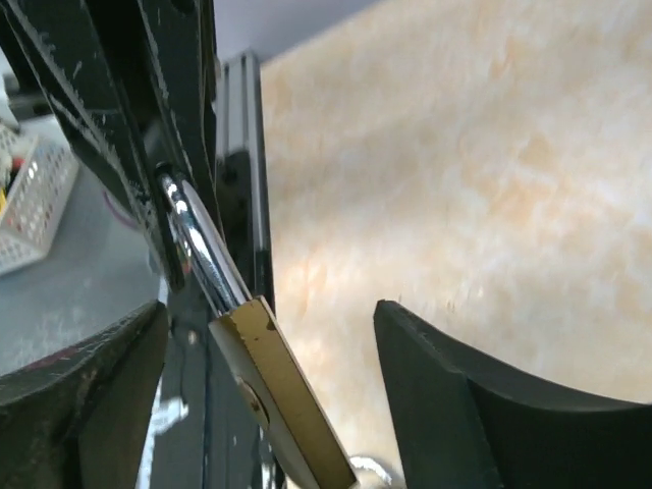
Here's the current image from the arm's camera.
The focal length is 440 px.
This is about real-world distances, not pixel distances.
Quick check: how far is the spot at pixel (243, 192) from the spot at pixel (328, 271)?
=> 152 mm
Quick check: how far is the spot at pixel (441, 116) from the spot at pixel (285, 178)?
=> 166 mm
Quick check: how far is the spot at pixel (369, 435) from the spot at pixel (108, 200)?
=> 490 mm
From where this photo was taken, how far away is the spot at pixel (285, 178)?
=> 473 mm
